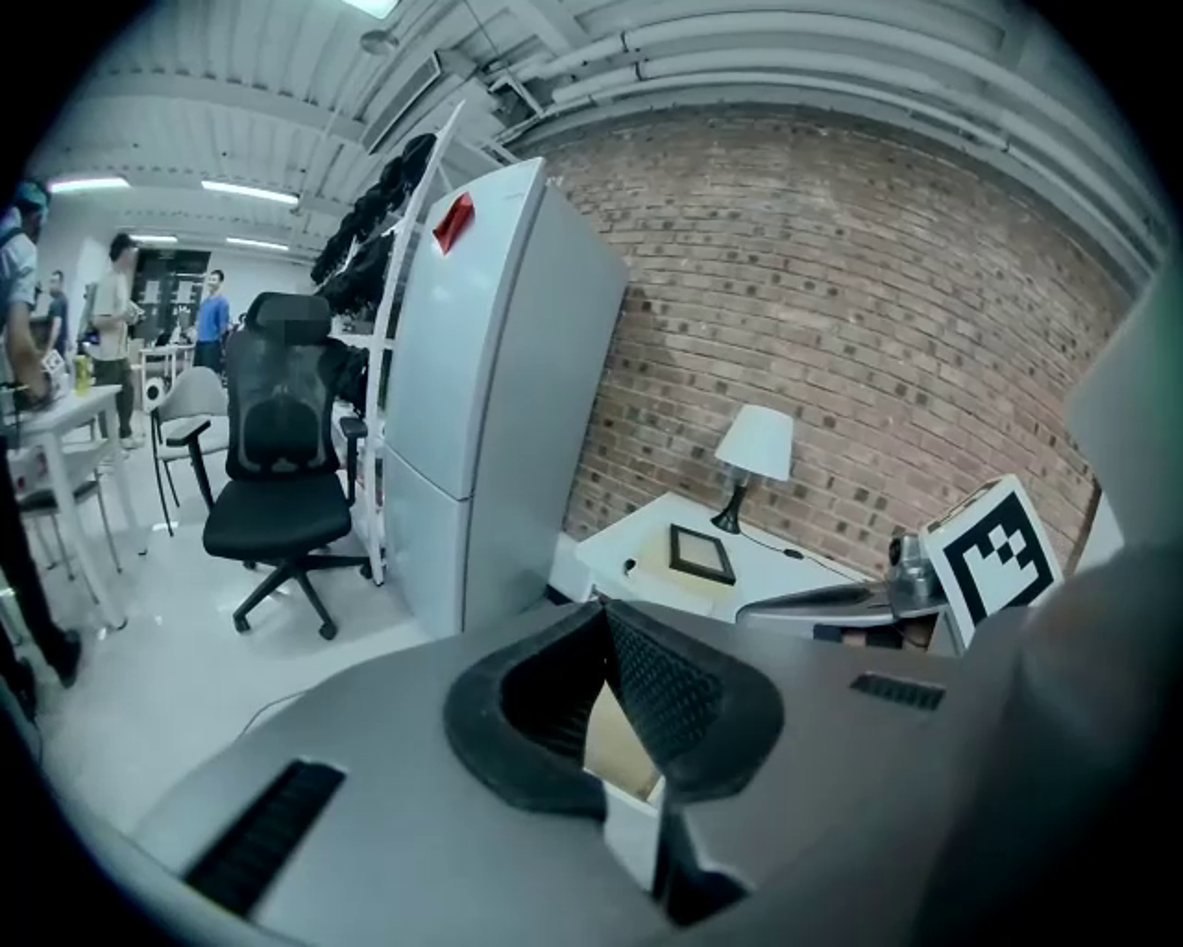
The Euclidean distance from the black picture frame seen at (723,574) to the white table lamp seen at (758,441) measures 42.0 centimeters.
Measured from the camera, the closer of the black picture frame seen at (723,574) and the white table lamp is the black picture frame.
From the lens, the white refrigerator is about 57.2 centimeters away.
